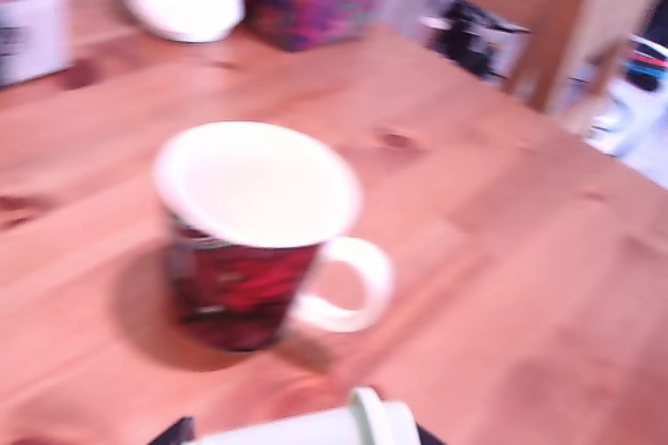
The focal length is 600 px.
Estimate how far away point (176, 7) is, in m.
0.456
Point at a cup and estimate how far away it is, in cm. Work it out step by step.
Position in the image: (260, 201)
Edges: (251, 122), (287, 314)
Apparent size = sqrt((287 - 251)**2 + (314 - 122)**2) = 195 px
True size ~ 9.0 cm
Distance from the camera = focal length * true size / apparent size = 600 * 9.0 / 195 = 27.7 cm
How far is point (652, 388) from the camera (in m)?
0.327
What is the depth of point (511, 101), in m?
0.521
